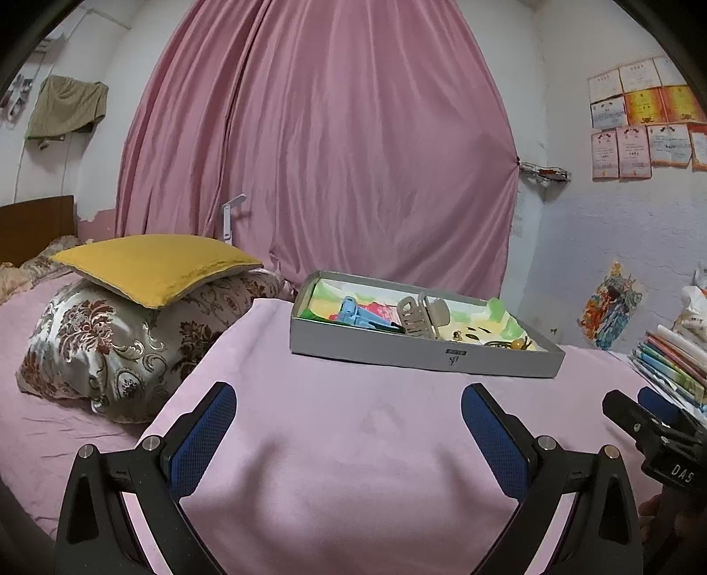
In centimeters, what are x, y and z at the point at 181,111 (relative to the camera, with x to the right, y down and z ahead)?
(-99.7, -116.9, 106.5)

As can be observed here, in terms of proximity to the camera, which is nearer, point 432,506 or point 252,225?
point 432,506

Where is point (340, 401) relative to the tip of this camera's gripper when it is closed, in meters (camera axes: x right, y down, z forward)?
(-0.006, 0.037, 0.072)

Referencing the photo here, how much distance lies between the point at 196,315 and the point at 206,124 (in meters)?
1.23

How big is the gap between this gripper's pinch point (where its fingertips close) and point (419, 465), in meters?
0.08

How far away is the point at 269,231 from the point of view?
1.36 metres

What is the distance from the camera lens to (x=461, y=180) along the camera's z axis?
1213 mm

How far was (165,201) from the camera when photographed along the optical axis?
1.27m

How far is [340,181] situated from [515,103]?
1.21 meters

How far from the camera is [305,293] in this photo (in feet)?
1.20

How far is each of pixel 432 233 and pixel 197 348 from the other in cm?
119.8

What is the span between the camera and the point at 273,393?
0.642 feet

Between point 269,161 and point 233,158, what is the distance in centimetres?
21.7

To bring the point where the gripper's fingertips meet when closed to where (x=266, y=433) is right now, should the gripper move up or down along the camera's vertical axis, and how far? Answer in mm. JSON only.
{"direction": "down", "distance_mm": 45}

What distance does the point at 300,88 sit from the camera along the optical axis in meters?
1.08

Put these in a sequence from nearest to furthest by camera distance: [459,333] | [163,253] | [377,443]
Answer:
[377,443]
[459,333]
[163,253]

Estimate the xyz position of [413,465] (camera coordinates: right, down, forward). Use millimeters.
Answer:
(41, 99, 149)

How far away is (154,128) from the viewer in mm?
1075

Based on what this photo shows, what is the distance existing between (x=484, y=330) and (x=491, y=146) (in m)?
1.28

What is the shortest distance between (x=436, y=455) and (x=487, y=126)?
5.206 ft

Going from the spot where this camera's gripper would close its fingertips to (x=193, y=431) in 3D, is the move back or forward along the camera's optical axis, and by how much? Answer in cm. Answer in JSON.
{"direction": "back", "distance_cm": 5.9}

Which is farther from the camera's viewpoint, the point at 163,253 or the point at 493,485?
the point at 163,253

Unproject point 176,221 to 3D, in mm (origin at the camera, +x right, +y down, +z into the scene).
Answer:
(-1019, -508, 1307)

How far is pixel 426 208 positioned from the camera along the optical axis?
128.5 centimetres

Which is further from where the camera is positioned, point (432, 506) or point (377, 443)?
point (377, 443)

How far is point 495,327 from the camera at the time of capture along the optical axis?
0.43 meters

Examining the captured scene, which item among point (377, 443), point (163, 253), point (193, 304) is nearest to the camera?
point (377, 443)
